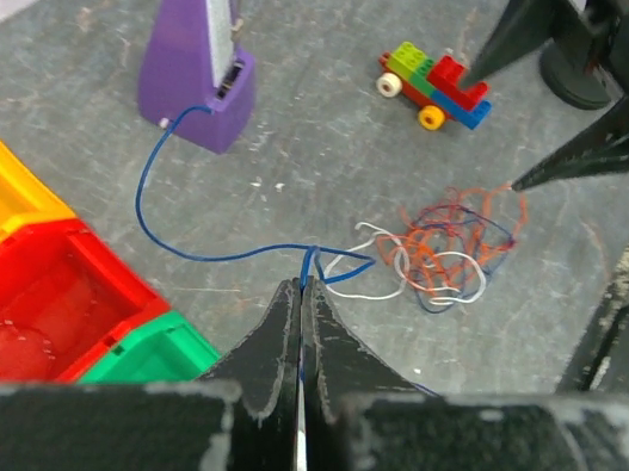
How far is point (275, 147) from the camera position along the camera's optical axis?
0.564 meters

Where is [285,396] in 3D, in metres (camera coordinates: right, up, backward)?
(-0.004, -0.023, -0.072)

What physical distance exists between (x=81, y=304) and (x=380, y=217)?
308 mm

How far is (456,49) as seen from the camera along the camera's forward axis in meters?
0.679

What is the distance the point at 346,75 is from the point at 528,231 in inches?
11.15

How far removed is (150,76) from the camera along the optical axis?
49.0 cm

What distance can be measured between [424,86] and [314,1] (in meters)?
0.194

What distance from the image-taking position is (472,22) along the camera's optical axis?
0.705 metres

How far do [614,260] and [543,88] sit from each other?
0.803 feet

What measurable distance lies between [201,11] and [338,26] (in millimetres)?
285

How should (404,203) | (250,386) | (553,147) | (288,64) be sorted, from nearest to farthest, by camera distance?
(250,386) < (404,203) < (288,64) < (553,147)

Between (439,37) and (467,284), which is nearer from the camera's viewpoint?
(467,284)

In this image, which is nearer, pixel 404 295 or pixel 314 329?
pixel 314 329

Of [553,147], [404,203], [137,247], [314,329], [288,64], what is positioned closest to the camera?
[314,329]

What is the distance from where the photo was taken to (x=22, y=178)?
45.0 cm

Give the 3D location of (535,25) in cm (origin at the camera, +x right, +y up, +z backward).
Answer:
(15.5, 14.7, -35.6)

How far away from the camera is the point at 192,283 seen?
1.608ft

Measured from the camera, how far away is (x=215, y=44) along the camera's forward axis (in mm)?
448

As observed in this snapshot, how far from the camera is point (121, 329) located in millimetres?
383

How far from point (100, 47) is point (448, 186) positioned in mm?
423

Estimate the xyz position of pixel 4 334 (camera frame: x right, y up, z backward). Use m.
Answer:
(-0.265, -0.084, -0.434)

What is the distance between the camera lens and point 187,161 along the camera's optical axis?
53.5 centimetres

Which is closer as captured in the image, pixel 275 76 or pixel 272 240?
pixel 272 240
